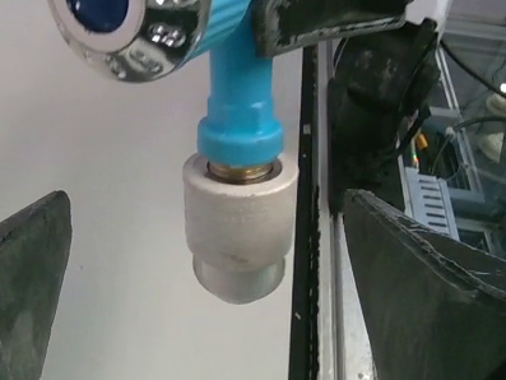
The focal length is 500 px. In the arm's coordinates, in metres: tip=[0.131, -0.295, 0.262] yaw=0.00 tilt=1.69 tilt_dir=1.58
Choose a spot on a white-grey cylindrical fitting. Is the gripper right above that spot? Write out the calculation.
White-grey cylindrical fitting: pixel (240, 226)
Spot straight below the gripper: (206, 205)
Gap right in the image: about 0.010 m
Gap up in the image: about -0.007 m
Image right, in the arm's axes = (cos(yaw), sin(yaw)) = (cos(0.00), sin(0.00)) = (1.000, 0.000)
Image up, in the arm's axes = (-sin(yaw), cos(yaw)) = (0.000, 1.000)
Move = gap right * image right + gap up * image up = 0.010 * (1.000, 0.000) + (-0.007) * (0.000, 1.000) = (0.010, -0.007) m
Goal = tip + move = (0.131, -0.295) + (0.010, -0.007) = (0.141, -0.302) m
Length of the move = sqrt(0.010^2 + (-0.007)^2) = 0.012 m
Lined up (within 0.02 m)? 0.012 < 0.02, so yes
